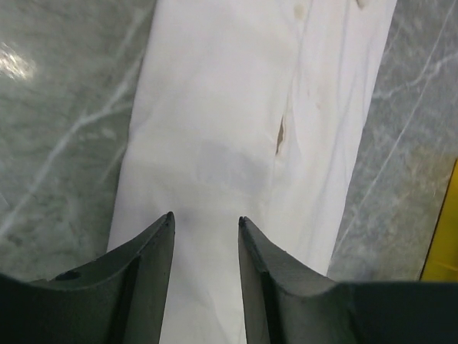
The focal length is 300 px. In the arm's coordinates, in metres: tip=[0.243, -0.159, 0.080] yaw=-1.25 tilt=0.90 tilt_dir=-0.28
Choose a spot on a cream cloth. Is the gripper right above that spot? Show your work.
Cream cloth: pixel (227, 123)
Spot straight below the gripper: (150, 197)
Error right in the picture ≈ 0.061 m
Error up in the picture ≈ 0.050 m
Picture right, in the arm's axes = (cos(yaw), sin(yaw)) = (cos(-1.25), sin(-1.25)) = (0.315, -0.949)
Picture up, in the arm's axes = (-sin(yaw), cos(yaw)) = (0.949, 0.315)
Move = error right × picture right + error up × picture up = 0.061 × (0.315, -0.949) + 0.050 × (0.949, 0.315) = (0.067, -0.042) m
Target = tip + move = (0.243, -0.159) + (0.067, -0.042) = (0.310, -0.201) m
Distance to move = √(0.067² + (-0.042)²) = 0.079 m
Lined up (within 0.02 m)? 0.079 ≥ 0.02, so no
